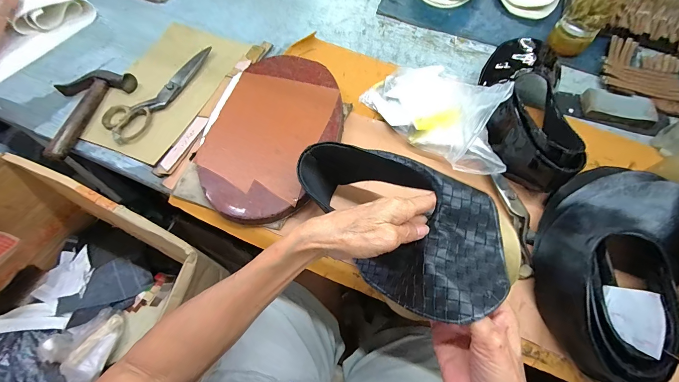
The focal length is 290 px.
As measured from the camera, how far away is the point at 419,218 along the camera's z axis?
11.36 inches

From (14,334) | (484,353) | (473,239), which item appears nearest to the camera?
(484,353)

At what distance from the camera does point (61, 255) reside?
55.0 cm

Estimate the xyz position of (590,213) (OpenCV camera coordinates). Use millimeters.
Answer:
(306, 28, 350)

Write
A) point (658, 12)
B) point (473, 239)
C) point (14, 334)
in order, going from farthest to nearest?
point (658, 12) > point (14, 334) > point (473, 239)

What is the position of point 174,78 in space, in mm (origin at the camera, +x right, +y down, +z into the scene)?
(-289, -197, 502)

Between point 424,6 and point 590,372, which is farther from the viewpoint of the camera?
point 424,6

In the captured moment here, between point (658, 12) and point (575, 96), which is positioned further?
point (658, 12)

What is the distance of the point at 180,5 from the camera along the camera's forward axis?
2.085 ft

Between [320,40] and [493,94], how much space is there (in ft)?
1.137

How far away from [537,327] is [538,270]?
6.7 cm

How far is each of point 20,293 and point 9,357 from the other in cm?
12.1

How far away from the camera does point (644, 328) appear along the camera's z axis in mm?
264

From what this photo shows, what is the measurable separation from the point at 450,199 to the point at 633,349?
220 mm

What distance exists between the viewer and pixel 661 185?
1.077 feet

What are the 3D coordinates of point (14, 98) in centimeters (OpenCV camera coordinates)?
(-57.1, -16.2, 50.4)

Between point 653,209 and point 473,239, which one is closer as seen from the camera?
point 473,239

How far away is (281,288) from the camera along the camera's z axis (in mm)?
258

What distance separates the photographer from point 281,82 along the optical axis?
1.593ft

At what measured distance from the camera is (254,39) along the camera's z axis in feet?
1.848

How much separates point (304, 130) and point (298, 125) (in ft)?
0.047

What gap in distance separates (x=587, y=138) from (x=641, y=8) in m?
0.346

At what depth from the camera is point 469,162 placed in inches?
16.14
